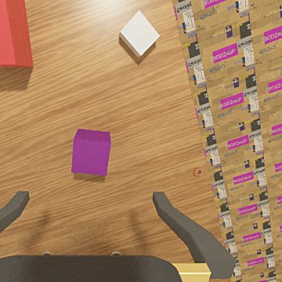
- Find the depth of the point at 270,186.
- 153.9 cm
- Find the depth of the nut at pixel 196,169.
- 34.9 cm
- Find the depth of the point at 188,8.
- 104.6 cm
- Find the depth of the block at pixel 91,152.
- 25.5 cm
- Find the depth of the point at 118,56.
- 27.0 cm
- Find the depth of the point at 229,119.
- 130.4 cm
